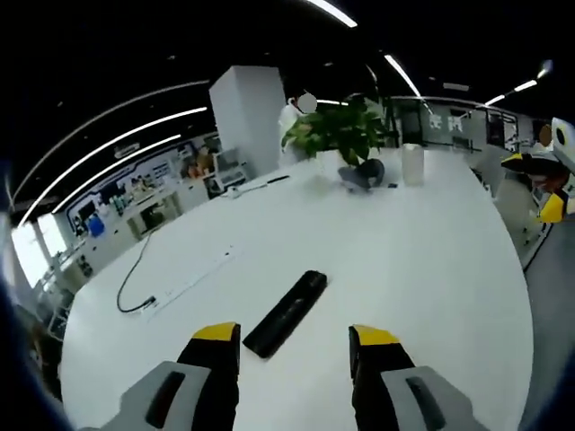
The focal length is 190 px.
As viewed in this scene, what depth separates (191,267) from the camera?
0.389m

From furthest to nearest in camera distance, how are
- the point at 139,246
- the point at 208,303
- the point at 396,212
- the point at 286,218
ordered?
the point at 139,246 > the point at 286,218 > the point at 396,212 > the point at 208,303

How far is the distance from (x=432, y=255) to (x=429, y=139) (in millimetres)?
6227

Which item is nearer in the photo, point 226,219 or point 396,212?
point 396,212

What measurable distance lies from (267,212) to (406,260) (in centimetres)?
41.7

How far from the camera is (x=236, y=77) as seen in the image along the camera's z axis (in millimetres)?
2148

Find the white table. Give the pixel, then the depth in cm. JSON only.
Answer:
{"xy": [431, 260], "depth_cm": 25.5}

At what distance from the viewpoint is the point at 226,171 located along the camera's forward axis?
2482mm

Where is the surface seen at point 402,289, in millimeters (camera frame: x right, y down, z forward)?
(147, 82, 229)

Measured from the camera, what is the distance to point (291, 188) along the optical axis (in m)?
0.748

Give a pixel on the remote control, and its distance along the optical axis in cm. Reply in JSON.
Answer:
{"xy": [287, 312], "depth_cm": 22.9}

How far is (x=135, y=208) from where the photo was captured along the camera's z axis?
1.777m

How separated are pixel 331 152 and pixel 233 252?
516 mm

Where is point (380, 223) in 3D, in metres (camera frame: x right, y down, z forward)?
(0.182, -0.018, 0.389)

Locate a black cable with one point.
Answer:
(119, 293)

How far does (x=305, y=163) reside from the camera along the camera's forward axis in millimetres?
1183

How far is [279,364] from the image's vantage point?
0.582 feet

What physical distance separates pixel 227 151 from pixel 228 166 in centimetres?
23.6

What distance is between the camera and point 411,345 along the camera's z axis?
0.511 ft

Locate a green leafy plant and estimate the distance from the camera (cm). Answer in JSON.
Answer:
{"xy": [343, 128], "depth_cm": 53.8}

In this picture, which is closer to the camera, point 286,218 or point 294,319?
point 294,319
